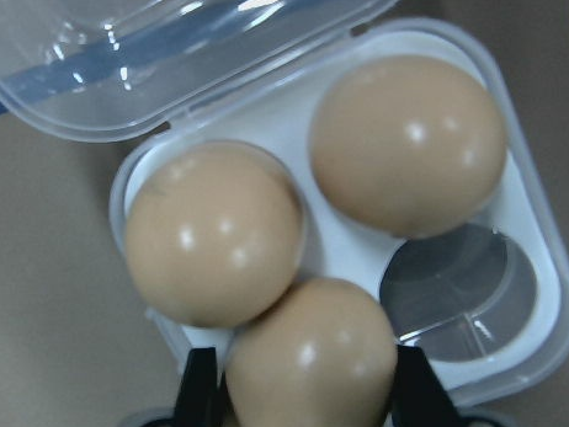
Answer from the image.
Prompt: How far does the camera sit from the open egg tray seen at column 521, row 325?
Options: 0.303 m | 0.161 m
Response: 0.161 m

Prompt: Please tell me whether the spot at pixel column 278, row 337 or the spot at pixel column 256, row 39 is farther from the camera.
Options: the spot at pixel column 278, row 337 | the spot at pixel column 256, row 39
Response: the spot at pixel column 256, row 39

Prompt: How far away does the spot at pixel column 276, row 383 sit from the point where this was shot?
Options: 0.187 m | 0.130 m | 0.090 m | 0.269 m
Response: 0.130 m

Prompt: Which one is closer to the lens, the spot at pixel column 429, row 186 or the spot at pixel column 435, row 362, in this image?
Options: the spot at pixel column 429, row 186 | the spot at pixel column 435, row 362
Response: the spot at pixel column 429, row 186

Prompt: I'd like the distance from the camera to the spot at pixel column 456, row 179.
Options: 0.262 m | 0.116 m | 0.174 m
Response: 0.116 m

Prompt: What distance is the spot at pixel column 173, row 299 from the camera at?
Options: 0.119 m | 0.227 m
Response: 0.119 m

